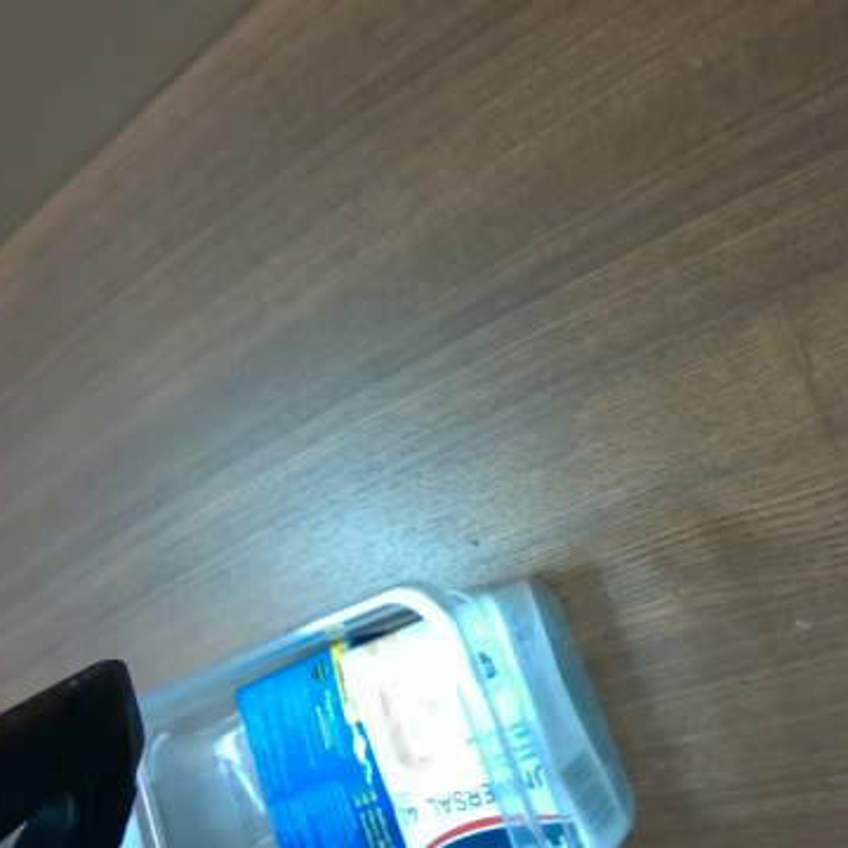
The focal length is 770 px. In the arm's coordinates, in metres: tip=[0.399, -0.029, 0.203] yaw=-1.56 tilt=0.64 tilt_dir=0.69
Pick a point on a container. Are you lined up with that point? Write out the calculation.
Container: at (498, 696)
Where the gripper would land if lowered straight down: (772, 543)
Offset right in the picture ≈ -0.095 m
Offset up in the picture ≈ -0.058 m
Picture right, in the arm's axes = (cos(yaw), sin(yaw)) = (cos(-1.56), sin(-1.56)) = (0.011, -1.000)
Picture up, in the arm's axes = (-sin(yaw), cos(yaw)) = (1.000, 0.011)
Move = offset right * picture right + offset up * picture up = -0.095 * (0.011, -1.000) + (-0.058) * (1.000, 0.011) = (-0.059, 0.094) m
Target = tip + move = (0.399, -0.029) + (-0.059, 0.094) = (0.340, 0.065) m
Length of the move = sqrt((-0.059)^2 + 0.094^2) = 0.111 m
Lined up (within 0.02 m)? 0.111 >= 0.02, so no
